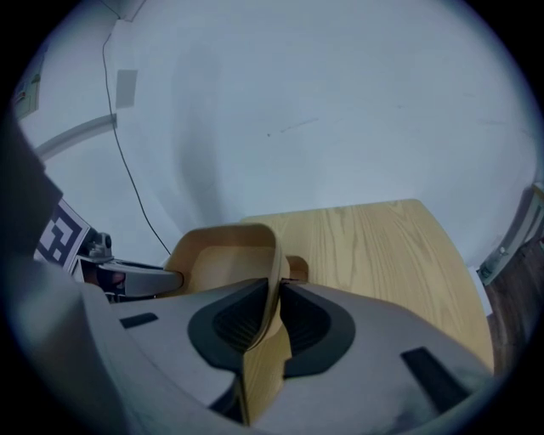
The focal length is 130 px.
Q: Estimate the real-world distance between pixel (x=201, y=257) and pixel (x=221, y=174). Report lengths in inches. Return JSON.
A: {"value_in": 12.8}
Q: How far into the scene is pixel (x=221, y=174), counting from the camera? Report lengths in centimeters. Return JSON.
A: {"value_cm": 41.7}
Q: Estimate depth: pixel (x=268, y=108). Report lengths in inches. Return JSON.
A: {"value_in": 10.2}
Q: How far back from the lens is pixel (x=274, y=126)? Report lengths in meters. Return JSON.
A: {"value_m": 0.281}
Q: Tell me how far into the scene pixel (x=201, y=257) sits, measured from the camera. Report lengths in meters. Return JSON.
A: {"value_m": 0.175}
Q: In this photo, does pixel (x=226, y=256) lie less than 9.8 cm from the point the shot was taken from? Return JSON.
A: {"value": false}
